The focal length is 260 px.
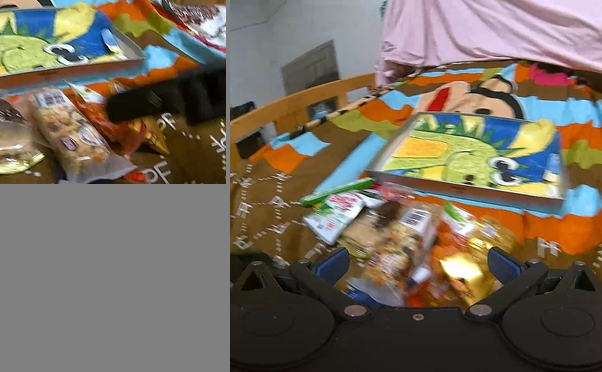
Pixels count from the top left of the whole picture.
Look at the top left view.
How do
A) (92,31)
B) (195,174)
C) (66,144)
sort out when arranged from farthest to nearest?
1. (92,31)
2. (195,174)
3. (66,144)

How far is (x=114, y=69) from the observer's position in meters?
0.39

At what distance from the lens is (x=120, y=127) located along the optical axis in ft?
0.76

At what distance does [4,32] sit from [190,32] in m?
0.39

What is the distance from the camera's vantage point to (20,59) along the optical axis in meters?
0.40

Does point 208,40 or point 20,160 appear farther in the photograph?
point 208,40

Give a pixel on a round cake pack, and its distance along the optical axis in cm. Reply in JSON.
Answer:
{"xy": [1, 144], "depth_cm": 19.1}

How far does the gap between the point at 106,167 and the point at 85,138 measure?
27mm

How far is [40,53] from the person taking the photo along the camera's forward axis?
42.4cm

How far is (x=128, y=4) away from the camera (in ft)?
2.05

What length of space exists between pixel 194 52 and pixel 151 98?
405mm

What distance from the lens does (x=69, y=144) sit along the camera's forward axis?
184mm

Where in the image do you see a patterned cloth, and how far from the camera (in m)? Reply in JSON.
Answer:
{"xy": [223, 26], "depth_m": 0.562}

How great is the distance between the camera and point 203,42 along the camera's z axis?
1.665ft

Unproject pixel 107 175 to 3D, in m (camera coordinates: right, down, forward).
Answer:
(-0.004, 0.059, 0.176)

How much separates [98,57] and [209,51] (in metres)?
0.20

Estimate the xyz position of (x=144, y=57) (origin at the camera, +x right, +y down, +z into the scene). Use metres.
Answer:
(0.049, -0.056, 0.409)

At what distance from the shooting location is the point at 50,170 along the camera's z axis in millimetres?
189

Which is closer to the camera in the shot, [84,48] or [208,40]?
[84,48]
